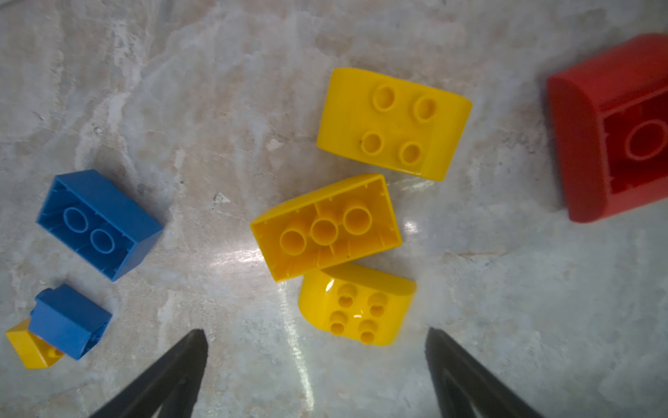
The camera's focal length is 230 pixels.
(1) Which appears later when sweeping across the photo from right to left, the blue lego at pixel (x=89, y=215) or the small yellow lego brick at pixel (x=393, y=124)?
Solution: the blue lego
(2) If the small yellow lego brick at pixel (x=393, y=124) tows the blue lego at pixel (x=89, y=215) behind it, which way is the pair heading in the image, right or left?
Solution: right
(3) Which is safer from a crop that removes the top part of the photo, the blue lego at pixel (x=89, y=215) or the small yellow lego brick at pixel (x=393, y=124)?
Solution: the blue lego
